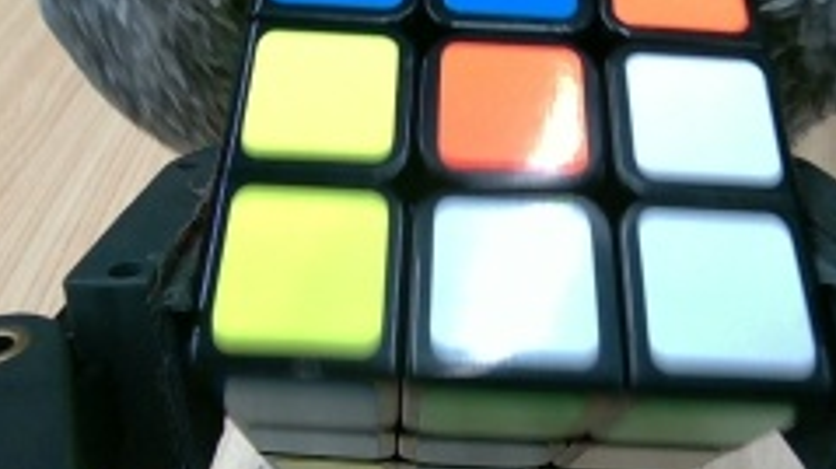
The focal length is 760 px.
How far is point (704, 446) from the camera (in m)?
0.082
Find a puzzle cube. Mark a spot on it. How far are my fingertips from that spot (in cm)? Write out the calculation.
Where the fingertips would meet: at (499, 257), depth ≈ 11.2 cm
Puzzle cube: at (508, 309), depth ≈ 7.2 cm
Ahead = object depth − fingertip depth = 7.2 − 11.2 = -4.0 cm
Right of the fingertips ≈ -0.3 cm
Down from the fingertips ≈ 0.3 cm
Distance = √(ahead² + right² + down²) = √((-4.0)² + (-0.3)² + 0.3²) = 4.0 cm
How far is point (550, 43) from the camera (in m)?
0.085
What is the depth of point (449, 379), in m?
0.069
